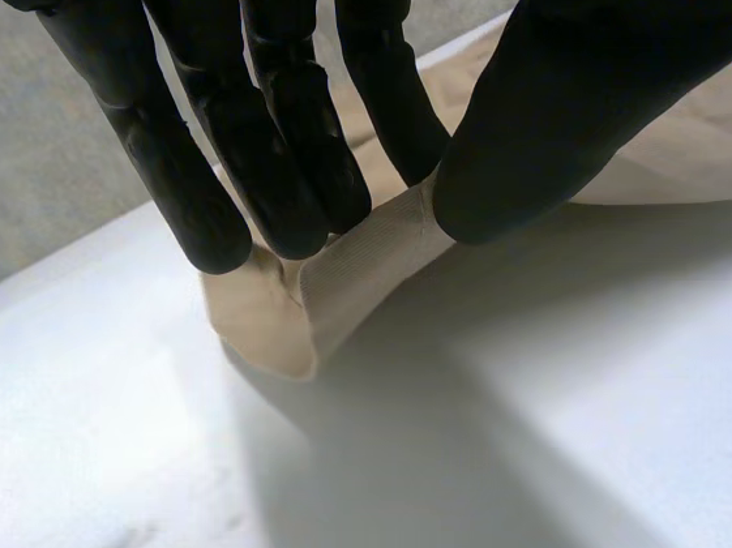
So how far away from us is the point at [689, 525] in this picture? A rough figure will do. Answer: 6 in
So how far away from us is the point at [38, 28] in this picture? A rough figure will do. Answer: 23 in
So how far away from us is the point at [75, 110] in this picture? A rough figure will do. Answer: 25 in
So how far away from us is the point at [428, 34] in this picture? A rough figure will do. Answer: 30 in
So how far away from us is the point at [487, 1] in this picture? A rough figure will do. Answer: 30 in
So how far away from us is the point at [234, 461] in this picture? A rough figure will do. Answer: 9 in
